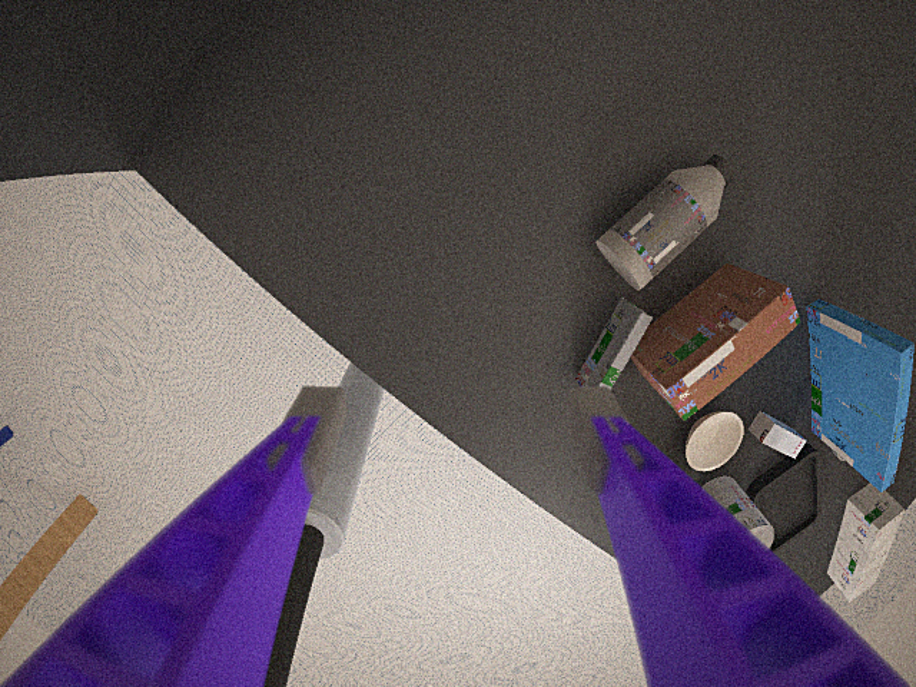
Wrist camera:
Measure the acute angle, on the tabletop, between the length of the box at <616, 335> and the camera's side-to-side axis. 65°.
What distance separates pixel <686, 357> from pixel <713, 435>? 0.199 m.
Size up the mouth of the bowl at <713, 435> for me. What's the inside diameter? 0.072 m.
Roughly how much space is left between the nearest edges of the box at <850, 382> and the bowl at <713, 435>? 0.135 m.
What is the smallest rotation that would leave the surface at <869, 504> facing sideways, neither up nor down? 0°.
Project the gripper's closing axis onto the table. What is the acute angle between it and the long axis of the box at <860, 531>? 69°.
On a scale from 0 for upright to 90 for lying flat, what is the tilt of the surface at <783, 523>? 90°.
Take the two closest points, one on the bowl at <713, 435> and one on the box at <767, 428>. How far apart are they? 0.030 m.
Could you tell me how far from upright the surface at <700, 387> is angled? 90°.
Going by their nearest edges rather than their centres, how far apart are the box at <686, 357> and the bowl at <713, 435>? 0.086 m.
